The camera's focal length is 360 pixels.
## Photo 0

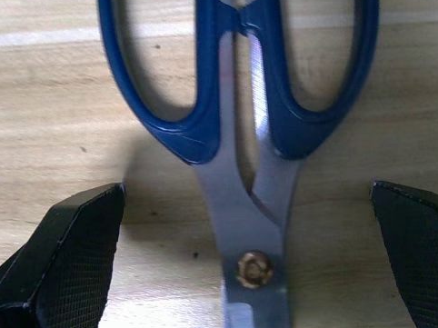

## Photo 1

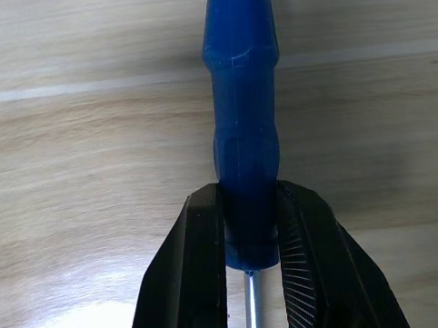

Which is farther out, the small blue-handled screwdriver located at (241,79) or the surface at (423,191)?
the surface at (423,191)

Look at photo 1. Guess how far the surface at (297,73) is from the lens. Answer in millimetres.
approx. 121mm

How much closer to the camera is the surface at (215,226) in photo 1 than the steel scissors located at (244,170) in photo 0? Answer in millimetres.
35mm

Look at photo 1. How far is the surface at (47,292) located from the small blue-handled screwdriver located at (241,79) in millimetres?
approx. 98mm

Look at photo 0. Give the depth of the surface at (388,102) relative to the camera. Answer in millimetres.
approx. 110mm

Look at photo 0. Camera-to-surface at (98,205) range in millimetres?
approx. 83mm

